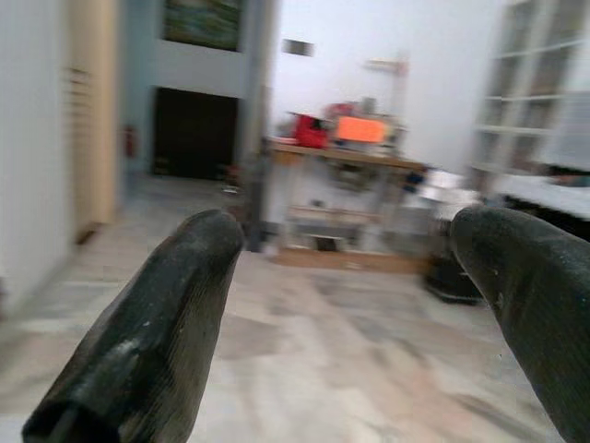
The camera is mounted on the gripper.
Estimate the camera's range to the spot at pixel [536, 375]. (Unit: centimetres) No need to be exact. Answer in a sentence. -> I'd say 7 cm.
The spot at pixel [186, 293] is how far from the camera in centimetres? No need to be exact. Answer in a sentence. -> It's 7 cm away.
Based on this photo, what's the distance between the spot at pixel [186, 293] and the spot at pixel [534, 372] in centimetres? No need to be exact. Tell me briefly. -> Around 7 cm, point to point.
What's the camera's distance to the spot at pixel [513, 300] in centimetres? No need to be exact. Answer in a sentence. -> It's about 8 cm away.
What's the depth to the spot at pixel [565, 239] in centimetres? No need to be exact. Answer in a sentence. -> I'd say 7 cm.
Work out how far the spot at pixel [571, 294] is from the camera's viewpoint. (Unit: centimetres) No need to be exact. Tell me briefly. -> Roughly 6 cm.
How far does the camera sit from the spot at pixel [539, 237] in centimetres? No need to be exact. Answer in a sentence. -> The spot at pixel [539, 237] sits about 7 cm away.
